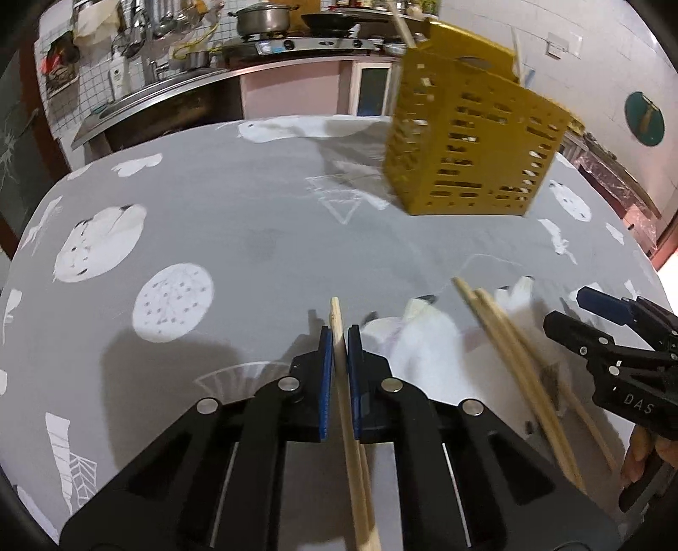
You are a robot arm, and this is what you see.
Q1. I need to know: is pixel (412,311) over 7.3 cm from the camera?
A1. yes

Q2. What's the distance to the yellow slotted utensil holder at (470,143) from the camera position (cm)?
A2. The camera is 16.0 cm from the yellow slotted utensil holder at (470,143).

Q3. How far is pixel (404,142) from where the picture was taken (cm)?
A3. Roughly 19.3 cm.

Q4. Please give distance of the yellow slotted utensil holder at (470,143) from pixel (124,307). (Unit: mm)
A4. They're about 272 mm apart.

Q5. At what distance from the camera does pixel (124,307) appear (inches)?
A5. 5.2 in, roughly.

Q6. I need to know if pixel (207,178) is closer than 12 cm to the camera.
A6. no

